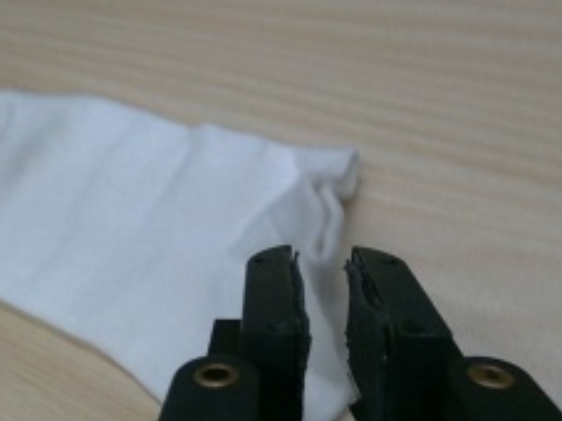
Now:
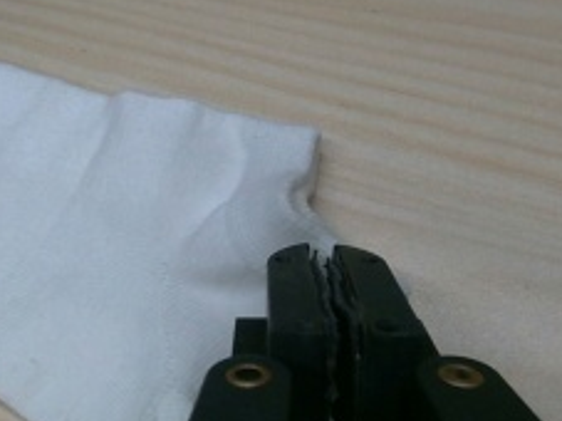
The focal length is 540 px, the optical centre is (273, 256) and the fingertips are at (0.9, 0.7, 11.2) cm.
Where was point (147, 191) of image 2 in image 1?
[218, 196]
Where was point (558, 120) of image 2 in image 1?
[544, 132]
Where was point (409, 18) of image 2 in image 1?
[424, 56]
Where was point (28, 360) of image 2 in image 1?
[125, 322]
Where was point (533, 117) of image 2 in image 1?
[524, 130]
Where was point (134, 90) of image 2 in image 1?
[211, 121]
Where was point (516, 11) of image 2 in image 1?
[511, 49]
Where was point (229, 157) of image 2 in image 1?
[283, 171]
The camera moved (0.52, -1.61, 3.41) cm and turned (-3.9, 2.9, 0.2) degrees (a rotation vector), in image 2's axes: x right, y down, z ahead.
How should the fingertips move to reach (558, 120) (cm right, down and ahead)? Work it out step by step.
In image 1: (544, 132)
Lens distortion: small
With the camera's turn undone = (544, 132) rotated by (3.9, -2.9, -0.2) degrees = (515, 95)
Parallax in x = 515 - 558 = -43 px
Pixels from centre = 515 - 273 = 242 px
Depth = (focal length · move right - pixels from centre · move ahead) / parallax = (540 · 0.52 - 242 · 3.41) / (-43) = (280.8 - 825.22) / (-43) = -544.42 / (-43) = 12.7 cm
Right of the camera = (x - centre x) · depth / focal length = (558 - 273) · 12.7 / 540 = 6.7 cm
Down from the camera = (y - centre y) · depth / focal length = (120 - 256) · 12.7 / 540 = -3.2 cm
Offset = (right, down, depth) - fingertips = (6.7, -3.2, 12.7) - (0.9, 0.7, 11.2) = (5.8, -3.9, 1.5) cm
Would the fingertips close on that exact spot? no
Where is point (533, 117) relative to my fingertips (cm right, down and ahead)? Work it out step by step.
In image 1: (524, 130)
Lens distortion: small
With the camera's turn undone = (524, 130) rotated by (3.9, -2.9, -0.2) degrees = (495, 93)
Parallax in x = 495 - 533 = -38 px
Pixels from centre = 495 - 273 = 222 px
Depth = (focal length · move right - pixels from centre · move ahead) / parallax = (540 · 0.52 - 222 · 3.41) / (-38) = (280.8 - 757.02) / (-38) = -476.22 / (-38) = 12.5 cm
Right of the camera = (x - centre x) · depth / focal length = (533 - 273) · 12.5 / 540 = 6.0 cm
Down from the camera = (y - centre y) · depth / focal length = (117 - 256) · 12.5 / 540 = -3.2 cm
Offset = (right, down, depth) - fingertips = (6.0, -3.2, 12.5) - (0.9, 0.7, 11.2) = (5.1, -3.9, 1.3) cm
Would the fingertips close on that exact spot? no
